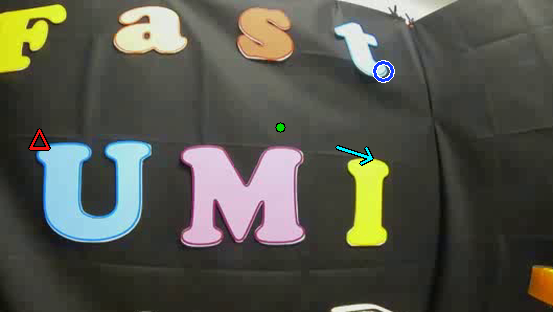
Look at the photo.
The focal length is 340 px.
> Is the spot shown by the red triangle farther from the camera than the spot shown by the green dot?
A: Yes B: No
B
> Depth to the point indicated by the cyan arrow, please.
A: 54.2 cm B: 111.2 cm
B
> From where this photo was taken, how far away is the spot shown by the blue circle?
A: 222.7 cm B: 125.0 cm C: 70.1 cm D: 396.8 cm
B
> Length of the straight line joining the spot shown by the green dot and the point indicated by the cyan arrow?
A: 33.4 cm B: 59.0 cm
A
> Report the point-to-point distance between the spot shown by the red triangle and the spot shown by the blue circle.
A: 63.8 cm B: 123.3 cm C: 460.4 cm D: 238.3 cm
B
